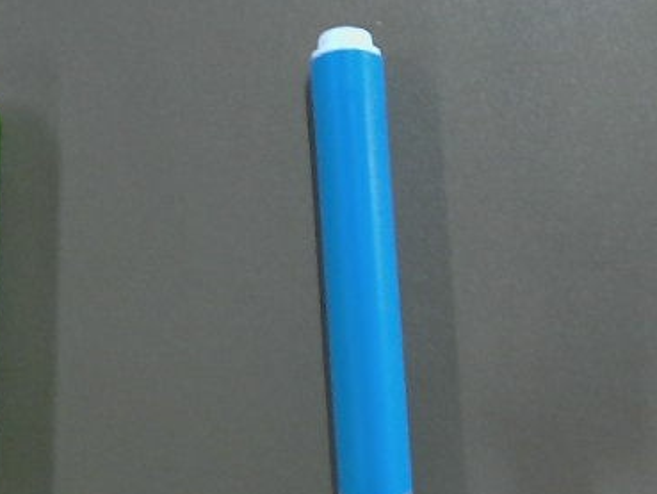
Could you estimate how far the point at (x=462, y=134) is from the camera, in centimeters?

18.4cm

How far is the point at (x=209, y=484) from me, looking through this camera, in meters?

0.184m

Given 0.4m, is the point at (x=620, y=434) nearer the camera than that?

Yes

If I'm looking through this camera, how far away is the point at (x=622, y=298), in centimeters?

18.0cm

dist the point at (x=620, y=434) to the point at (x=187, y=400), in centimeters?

9.5cm

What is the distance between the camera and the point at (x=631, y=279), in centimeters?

18.0cm

